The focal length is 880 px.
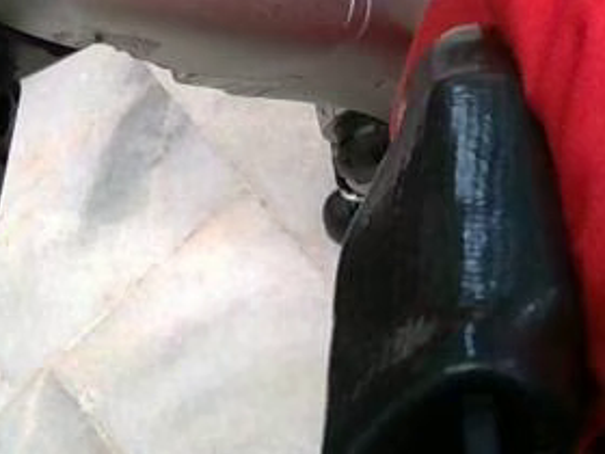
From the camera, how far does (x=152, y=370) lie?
0.918 metres

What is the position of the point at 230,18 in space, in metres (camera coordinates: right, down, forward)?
(-0.026, -0.074, 0.312)

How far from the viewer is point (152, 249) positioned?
0.956 meters

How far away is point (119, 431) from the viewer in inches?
35.95

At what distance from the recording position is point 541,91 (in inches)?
2.41

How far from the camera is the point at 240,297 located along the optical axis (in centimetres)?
90.6

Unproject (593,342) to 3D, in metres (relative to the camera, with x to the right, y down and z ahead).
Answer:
(0.019, 0.008, 0.057)

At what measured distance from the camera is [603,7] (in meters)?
0.058

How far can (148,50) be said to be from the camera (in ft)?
1.027

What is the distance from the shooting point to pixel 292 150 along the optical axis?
0.931 meters

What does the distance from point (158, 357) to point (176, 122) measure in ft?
0.823

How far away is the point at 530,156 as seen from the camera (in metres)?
0.058

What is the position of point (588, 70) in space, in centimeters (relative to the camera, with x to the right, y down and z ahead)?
(1.9, -1.1, 5.7)
